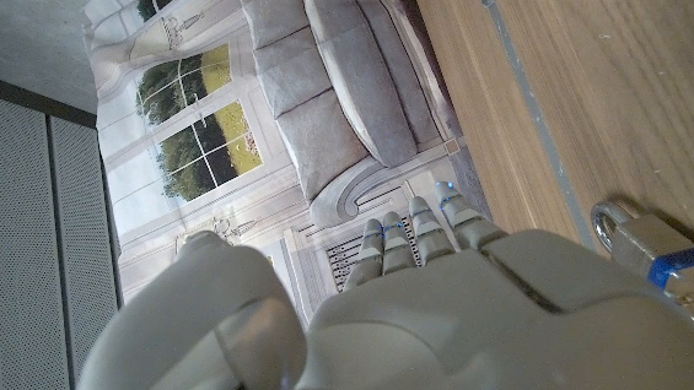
In this image, the depth of point (x=425, y=171) is roughly fifty-three centimetres.
When point (x=125, y=34) and point (x=380, y=96) are compared by distance to the camera, the closer is point (x=380, y=96).
The segment joining point (x=425, y=171) and point (x=380, y=96) has a length of seventeen centimetres.
Looking through the camera, point (x=280, y=106) is about sixty centimetres away.
The distance separating point (x=256, y=102) and point (x=280, y=106) is roughly six centimetres.
The camera is separated from point (x=256, y=102) by sixty-two centimetres.
From the lens, point (x=30, y=70) is about one hundred eight centimetres away.
